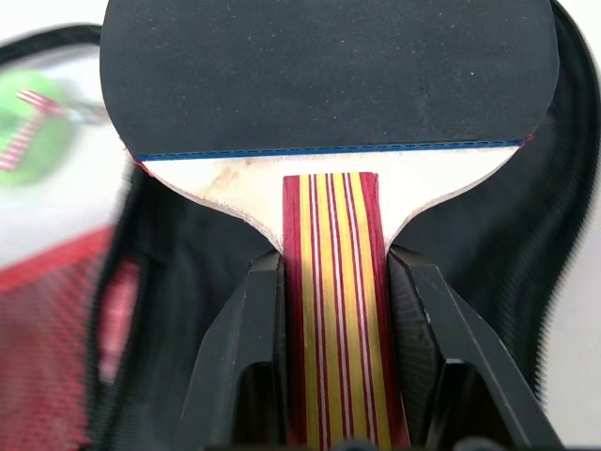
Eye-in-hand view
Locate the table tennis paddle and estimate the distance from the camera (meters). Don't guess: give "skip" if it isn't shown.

column 329, row 84, 0.111 m

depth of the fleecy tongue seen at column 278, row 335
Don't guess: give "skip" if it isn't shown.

skip

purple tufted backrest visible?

No

